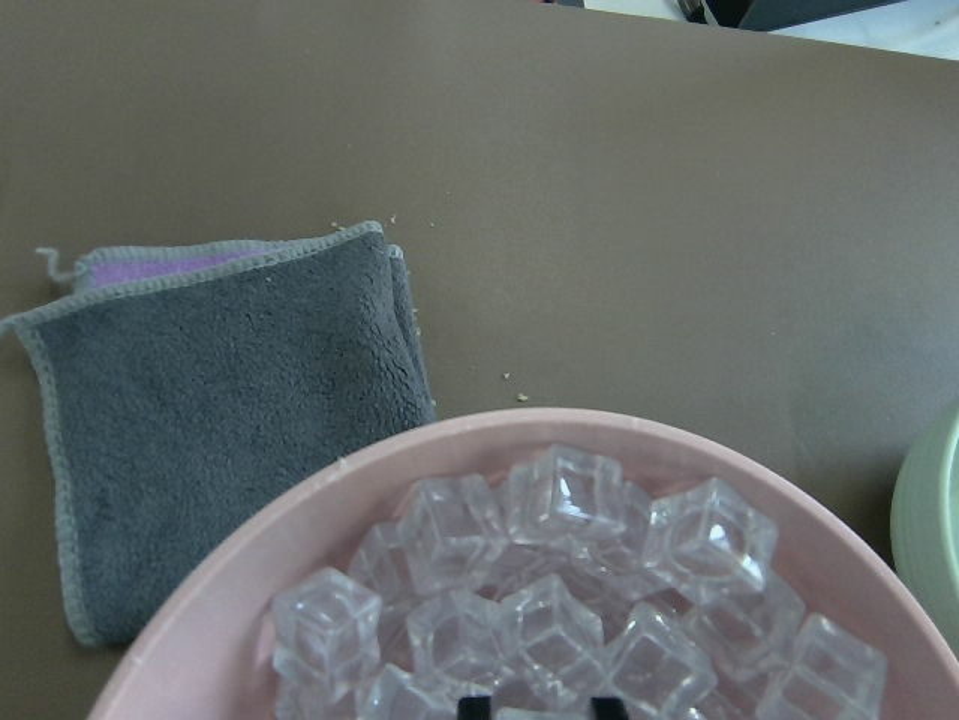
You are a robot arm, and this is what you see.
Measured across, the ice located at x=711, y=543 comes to 3.3 centimetres.
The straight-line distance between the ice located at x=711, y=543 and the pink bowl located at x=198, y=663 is 12.2 centimetres.
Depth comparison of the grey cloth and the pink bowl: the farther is the grey cloth.
